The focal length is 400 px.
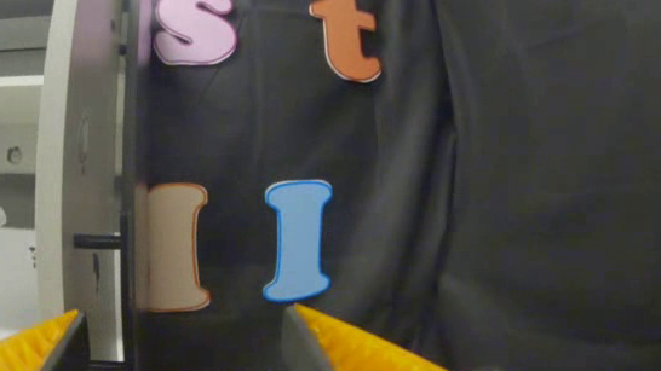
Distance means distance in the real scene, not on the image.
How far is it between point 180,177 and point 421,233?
59.4 centimetres

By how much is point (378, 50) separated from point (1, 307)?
111.0 cm

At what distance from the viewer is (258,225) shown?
816 millimetres

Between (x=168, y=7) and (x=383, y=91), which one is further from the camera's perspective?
(x=383, y=91)

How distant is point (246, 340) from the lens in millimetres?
805

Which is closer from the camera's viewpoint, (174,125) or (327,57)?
(174,125)

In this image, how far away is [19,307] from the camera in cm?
53.0

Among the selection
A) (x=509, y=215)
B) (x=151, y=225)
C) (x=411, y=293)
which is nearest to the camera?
(x=151, y=225)

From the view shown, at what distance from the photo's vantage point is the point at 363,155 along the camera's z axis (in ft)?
2.999

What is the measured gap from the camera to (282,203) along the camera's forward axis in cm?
83.5

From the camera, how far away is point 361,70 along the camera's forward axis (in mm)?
925

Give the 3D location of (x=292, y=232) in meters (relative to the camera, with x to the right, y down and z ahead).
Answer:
(-0.081, 0.117, 0.844)

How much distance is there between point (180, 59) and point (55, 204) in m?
0.699

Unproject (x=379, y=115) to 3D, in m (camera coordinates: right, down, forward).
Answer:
(0.127, -0.188, 0.938)

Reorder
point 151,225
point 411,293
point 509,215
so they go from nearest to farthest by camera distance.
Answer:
point 151,225, point 509,215, point 411,293

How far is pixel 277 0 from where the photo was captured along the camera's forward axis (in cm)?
87.5

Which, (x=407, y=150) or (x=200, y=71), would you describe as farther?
(x=407, y=150)

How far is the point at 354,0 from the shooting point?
96.1 cm

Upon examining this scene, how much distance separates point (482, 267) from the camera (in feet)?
2.819

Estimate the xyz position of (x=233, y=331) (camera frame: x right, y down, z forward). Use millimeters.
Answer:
(-191, 375, 793)

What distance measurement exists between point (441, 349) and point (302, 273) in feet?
1.480

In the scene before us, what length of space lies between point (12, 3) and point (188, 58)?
16.55 inches

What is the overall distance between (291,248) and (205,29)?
1.958ft
